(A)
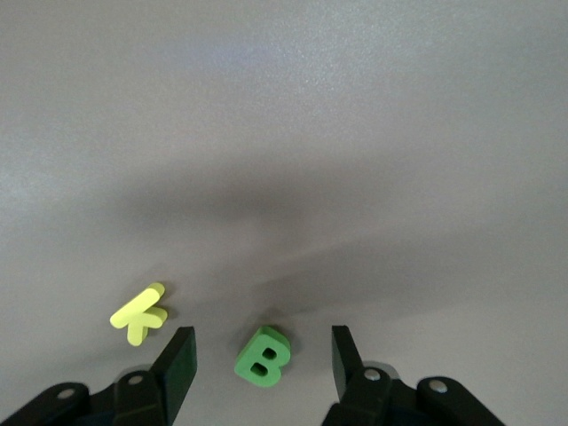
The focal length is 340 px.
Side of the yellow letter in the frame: left.
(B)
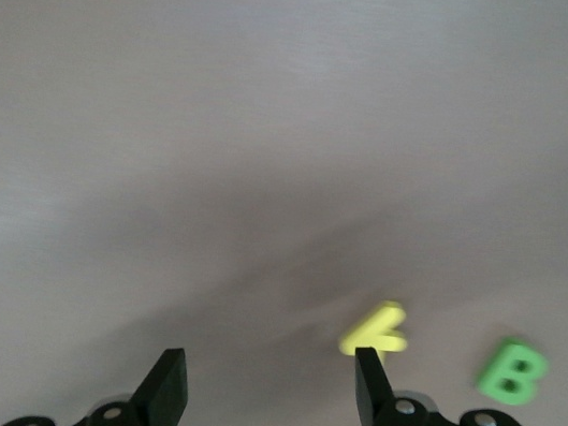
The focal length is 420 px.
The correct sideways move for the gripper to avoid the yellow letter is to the left.
